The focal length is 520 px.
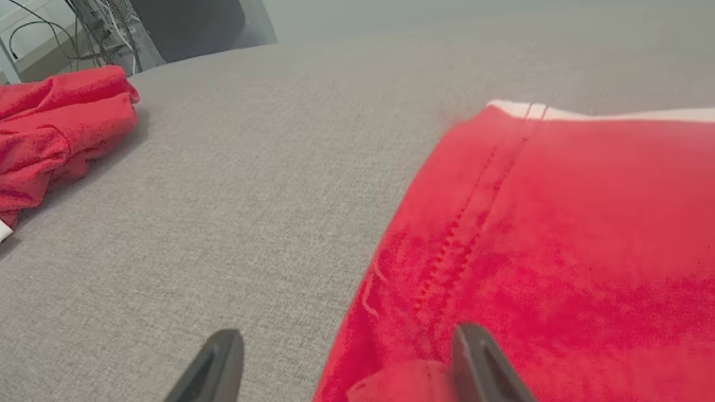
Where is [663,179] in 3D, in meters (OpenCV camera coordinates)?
(0.093, -0.006, 0.165)

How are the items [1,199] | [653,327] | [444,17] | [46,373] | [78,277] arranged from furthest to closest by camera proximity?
[444,17] > [1,199] > [78,277] > [46,373] > [653,327]

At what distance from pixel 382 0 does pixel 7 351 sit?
64.7 centimetres

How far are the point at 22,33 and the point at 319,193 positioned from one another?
2506 mm

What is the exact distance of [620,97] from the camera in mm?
237

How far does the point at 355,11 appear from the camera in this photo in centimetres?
78.4

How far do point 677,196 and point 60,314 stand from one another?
0.844 ft

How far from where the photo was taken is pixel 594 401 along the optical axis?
0.124 m

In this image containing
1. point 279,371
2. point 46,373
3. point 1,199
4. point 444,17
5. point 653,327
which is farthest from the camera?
point 444,17

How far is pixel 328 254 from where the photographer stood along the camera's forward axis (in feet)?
0.691

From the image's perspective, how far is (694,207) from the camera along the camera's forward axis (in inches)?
6.18

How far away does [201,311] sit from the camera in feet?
0.682

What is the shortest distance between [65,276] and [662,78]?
298 millimetres

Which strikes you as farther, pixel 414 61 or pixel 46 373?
pixel 414 61

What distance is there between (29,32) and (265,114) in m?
2.381

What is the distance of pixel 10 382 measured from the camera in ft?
0.713

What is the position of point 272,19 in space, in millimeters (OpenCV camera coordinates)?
(-132, -274, 861)

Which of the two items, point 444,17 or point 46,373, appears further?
point 444,17

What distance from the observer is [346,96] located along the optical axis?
322mm

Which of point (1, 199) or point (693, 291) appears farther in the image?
point (1, 199)

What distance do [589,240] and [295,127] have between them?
7.56 inches

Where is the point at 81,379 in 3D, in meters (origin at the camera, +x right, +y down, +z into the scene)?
(-0.114, 0.073, 0.202)

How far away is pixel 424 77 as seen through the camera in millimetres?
313
